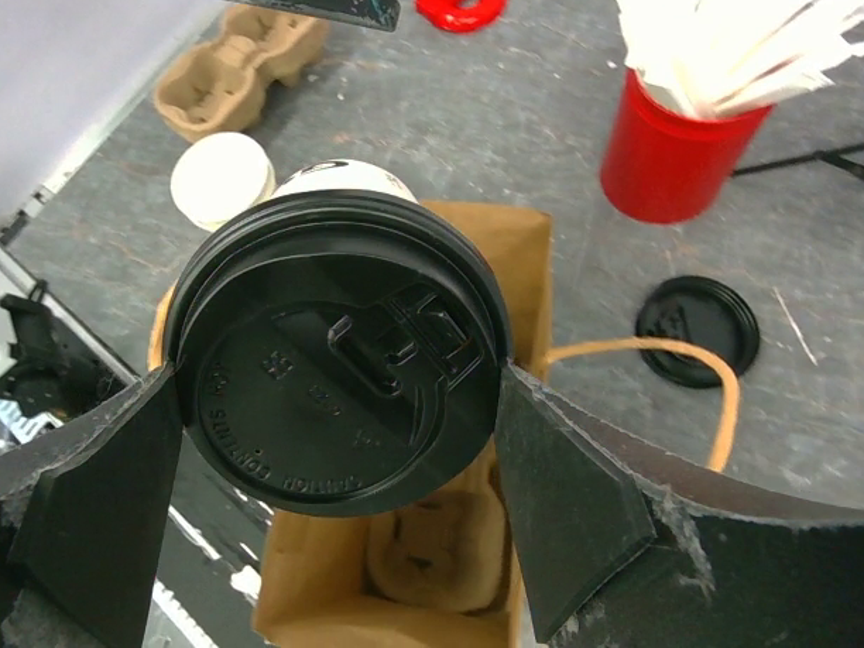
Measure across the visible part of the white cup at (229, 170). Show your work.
Physical size ~ 9.0 cm
Endpoints: (175, 203), (264, 151)
Apparent size = sqrt((264 - 175)**2 + (203 - 151)**2) = 103 px
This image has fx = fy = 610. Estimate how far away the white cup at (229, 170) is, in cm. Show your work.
Distance from the camera = focal length * physical size / apparent size = 610 * 9.0 / 103 = 53.3 cm
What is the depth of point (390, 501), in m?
0.160
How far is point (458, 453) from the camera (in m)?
0.153
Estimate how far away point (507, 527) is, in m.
0.475
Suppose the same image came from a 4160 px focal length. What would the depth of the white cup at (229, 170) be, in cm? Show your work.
Distance from the camera = focal length * physical size / apparent size = 4160 * 9.0 / 103 = 363.5 cm
